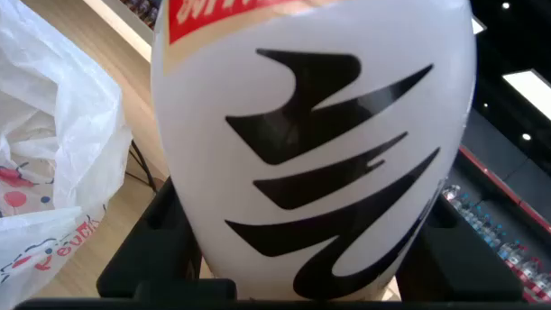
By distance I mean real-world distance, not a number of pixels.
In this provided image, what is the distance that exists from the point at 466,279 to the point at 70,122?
374mm

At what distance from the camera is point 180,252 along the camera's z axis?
7.3 centimetres

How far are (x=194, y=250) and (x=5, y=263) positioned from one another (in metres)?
0.208

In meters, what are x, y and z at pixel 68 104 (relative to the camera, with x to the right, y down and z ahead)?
(-0.228, -0.056, 0.315)

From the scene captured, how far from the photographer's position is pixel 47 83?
32.5 centimetres

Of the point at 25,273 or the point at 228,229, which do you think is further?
the point at 25,273

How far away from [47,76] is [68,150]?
0.274ft

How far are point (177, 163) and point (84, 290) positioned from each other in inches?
11.11

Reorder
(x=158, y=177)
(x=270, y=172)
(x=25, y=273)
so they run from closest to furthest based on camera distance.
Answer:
(x=270, y=172)
(x=25, y=273)
(x=158, y=177)

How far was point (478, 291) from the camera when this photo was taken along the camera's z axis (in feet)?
0.207

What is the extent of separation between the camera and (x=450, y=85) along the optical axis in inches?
2.11

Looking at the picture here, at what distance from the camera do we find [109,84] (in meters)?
0.316

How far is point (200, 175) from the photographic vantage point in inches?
2.45

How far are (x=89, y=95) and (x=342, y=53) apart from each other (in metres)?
0.343

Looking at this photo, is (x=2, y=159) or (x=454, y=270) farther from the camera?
(x=2, y=159)

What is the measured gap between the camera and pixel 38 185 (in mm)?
311

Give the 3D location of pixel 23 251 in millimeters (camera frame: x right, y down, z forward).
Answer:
(-182, 70, 208)

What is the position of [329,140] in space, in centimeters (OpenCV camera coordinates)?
(1.0, -0.3, 5.3)

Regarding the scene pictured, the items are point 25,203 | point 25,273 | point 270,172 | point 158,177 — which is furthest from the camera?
point 158,177

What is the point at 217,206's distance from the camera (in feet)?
0.214

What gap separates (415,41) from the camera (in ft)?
0.161

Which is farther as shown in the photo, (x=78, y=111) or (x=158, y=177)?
(x=158, y=177)

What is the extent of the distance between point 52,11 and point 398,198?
2.215ft
